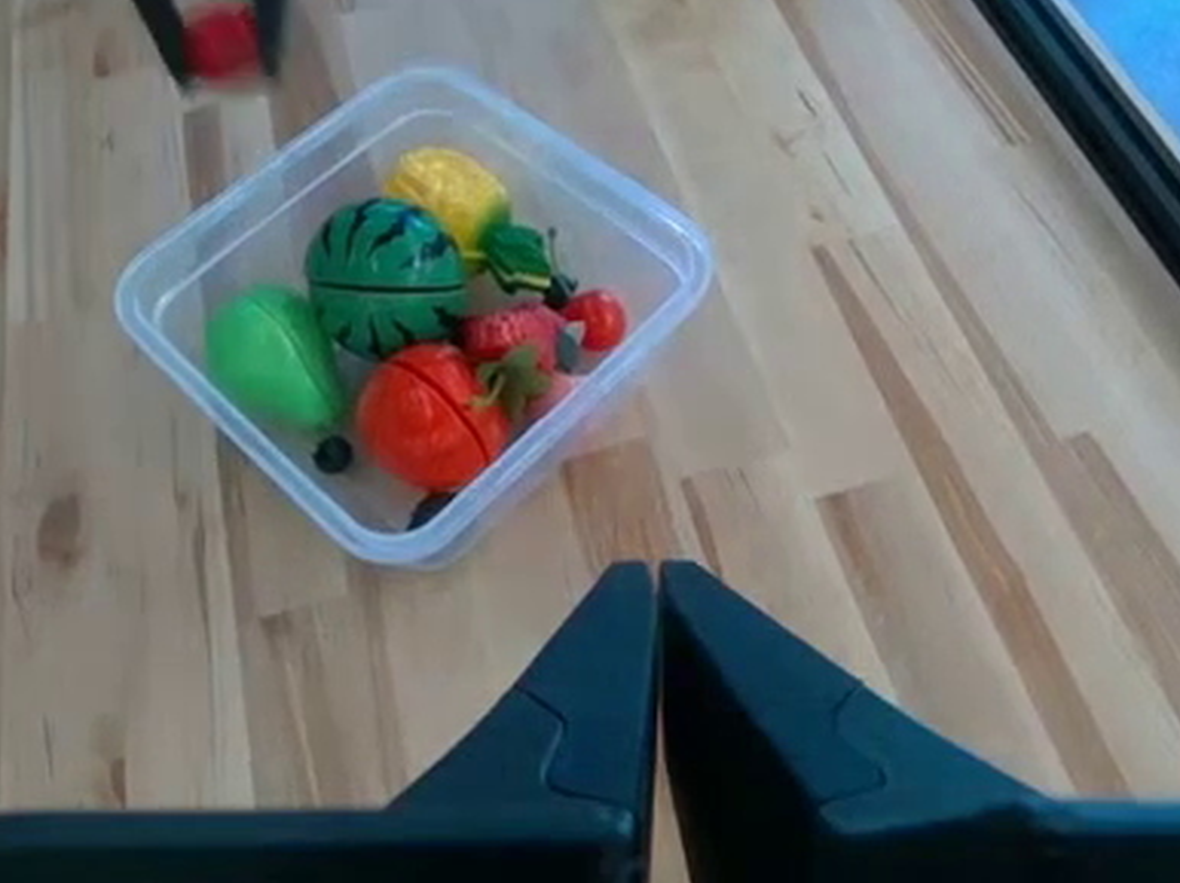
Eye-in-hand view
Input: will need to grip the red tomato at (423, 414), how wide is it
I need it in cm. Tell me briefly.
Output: The red tomato at (423, 414) has a width of 5.0 centimetres.
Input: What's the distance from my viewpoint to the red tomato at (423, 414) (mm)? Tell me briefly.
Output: The red tomato at (423, 414) sits 351 millimetres from the camera.
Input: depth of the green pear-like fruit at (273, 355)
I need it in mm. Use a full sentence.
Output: Relative to the camera, the green pear-like fruit at (273, 355) sits at a depth of 375 millimetres.
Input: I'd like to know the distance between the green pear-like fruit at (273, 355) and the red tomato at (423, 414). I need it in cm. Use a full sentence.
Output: The vector from the green pear-like fruit at (273, 355) to the red tomato at (423, 414) has a length of 6.8 centimetres.
